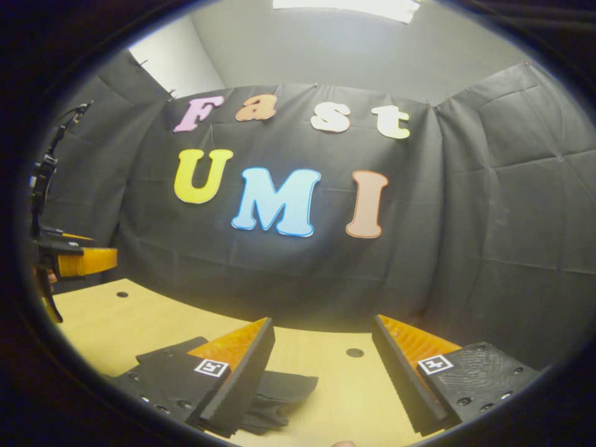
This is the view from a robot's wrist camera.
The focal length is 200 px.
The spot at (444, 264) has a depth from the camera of sixty-three centimetres.
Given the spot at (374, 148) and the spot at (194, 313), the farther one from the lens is the spot at (374, 148).
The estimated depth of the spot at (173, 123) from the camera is one hundred twenty centimetres.
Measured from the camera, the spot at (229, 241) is ninety-one centimetres away.
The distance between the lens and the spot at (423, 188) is seventy-seven centimetres.
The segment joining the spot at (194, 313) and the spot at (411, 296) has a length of ninety-two centimetres.
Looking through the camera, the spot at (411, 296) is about seventy centimetres away.
